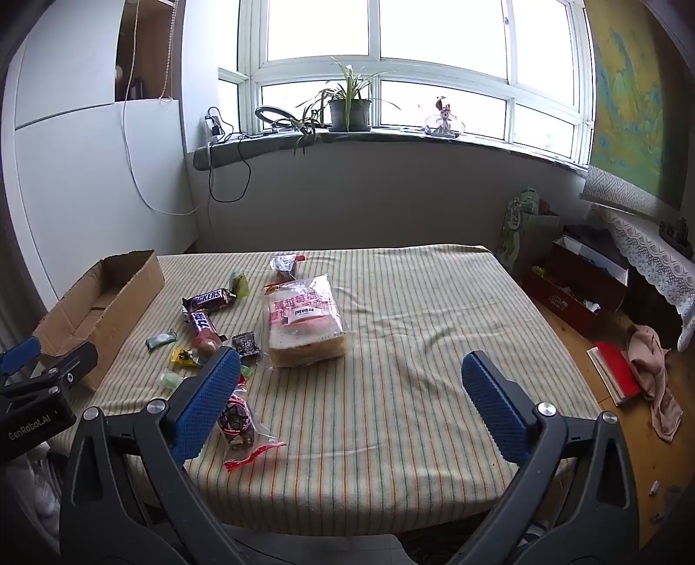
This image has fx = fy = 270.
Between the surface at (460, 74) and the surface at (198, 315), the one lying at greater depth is the surface at (460, 74).
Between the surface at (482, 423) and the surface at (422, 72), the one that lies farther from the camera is the surface at (422, 72).
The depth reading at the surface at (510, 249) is 82.8 cm.
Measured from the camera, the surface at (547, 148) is 136.9 cm away.
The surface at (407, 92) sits 127.5 cm from the camera.
